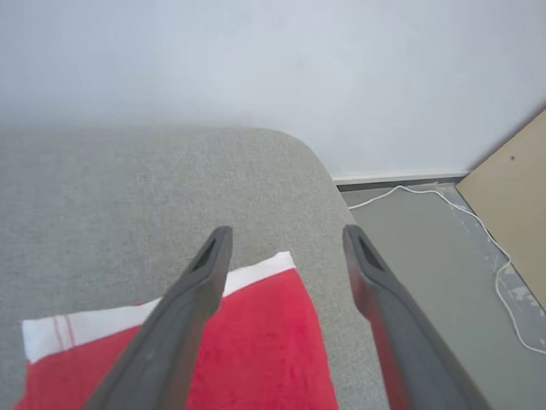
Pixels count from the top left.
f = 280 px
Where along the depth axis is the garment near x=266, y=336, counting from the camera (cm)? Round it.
18 centimeters

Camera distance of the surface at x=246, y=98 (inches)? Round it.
18 inches

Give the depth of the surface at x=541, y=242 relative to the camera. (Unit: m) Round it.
0.80 meters

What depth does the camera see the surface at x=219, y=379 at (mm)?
155 millimeters

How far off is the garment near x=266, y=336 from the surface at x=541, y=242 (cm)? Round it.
106 centimeters

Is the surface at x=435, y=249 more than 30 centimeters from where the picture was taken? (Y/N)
Y

